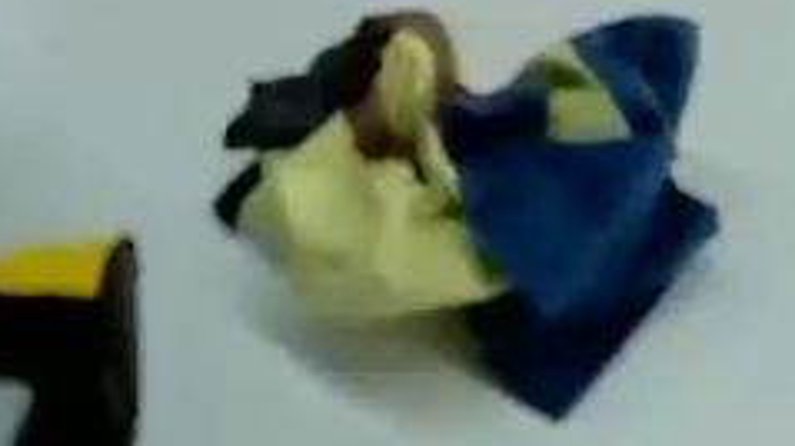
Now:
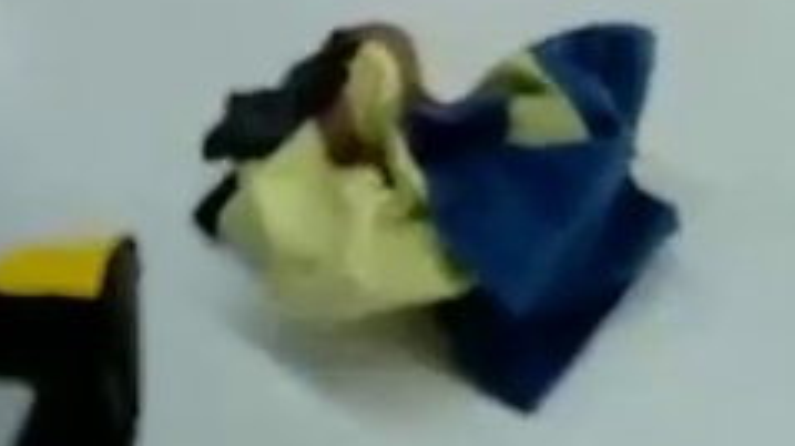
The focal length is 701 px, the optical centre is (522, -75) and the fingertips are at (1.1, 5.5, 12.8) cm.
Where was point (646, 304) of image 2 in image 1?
[682, 308]
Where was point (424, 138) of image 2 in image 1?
[458, 131]
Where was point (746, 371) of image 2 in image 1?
[781, 378]
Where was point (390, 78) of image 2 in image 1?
[424, 68]
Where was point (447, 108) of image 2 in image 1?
[483, 100]
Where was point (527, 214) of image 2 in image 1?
[565, 213]
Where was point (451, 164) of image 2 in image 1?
[486, 158]
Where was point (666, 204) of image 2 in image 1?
[707, 206]
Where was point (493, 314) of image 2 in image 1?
[526, 318]
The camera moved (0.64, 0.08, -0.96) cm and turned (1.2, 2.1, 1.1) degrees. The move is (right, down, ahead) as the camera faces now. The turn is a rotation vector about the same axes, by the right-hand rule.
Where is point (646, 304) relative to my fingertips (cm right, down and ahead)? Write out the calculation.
Match in image 1: (682, 308)
Lens distortion: too large to triangulate
Estimated depth ≈ 23.5 cm
Right of the camera ≈ 4.7 cm
Down from the camera ≈ 14.3 cm
Offset = (right, down, depth) - fingertips = (4.7, 14.3, 23.5) - (1.1, 5.5, 12.8) = (3.6, 8.8, 10.7) cm
Is that point where the fingertips would close? no
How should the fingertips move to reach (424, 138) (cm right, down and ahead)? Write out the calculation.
Match in image 1: (458, 131)
Lens distortion: too large to triangulate
Estimated depth ≈ 26.4 cm
Right of the camera ≈ -3.9 cm
Down from the camera ≈ 8.3 cm
Offset = (right, down, depth) - fingertips = (-3.9, 8.3, 26.4) - (1.1, 5.5, 12.8) = (-5.0, 2.8, 13.6) cm
Is that point where the fingertips would close? no
